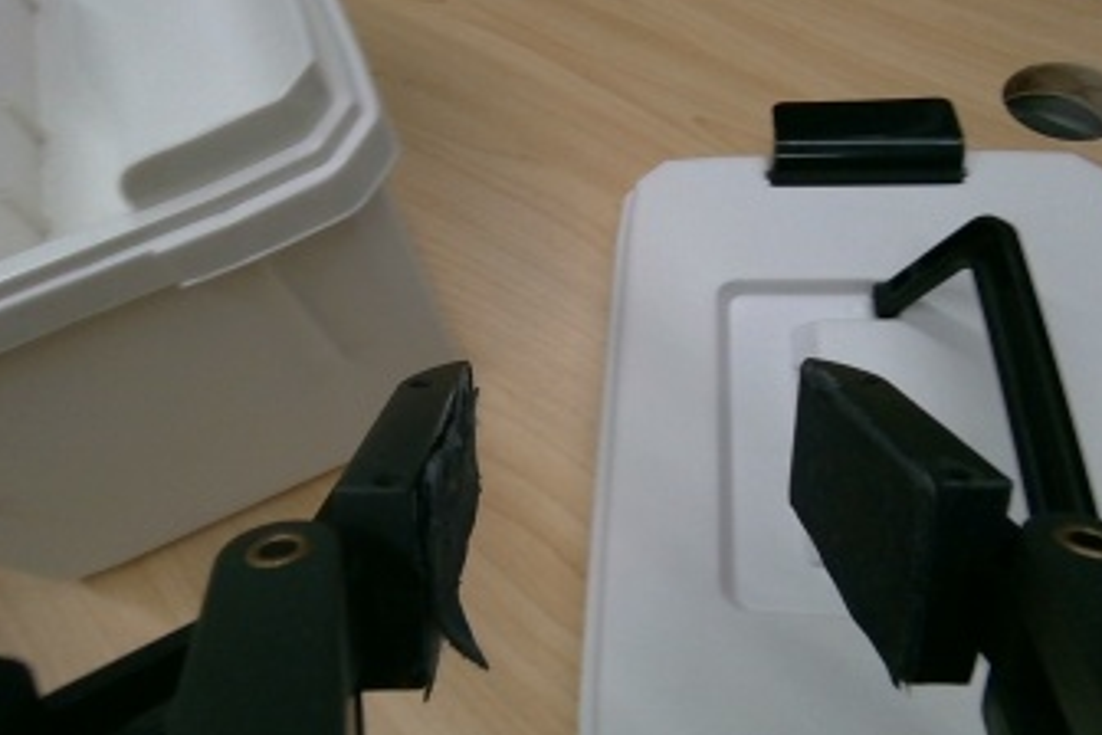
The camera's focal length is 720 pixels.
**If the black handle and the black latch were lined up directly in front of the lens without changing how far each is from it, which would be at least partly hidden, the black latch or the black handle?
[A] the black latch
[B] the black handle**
A

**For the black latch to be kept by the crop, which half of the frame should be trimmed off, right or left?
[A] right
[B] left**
B

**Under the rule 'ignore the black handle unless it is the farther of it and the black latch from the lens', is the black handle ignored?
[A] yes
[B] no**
A

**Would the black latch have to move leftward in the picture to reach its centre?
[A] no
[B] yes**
B

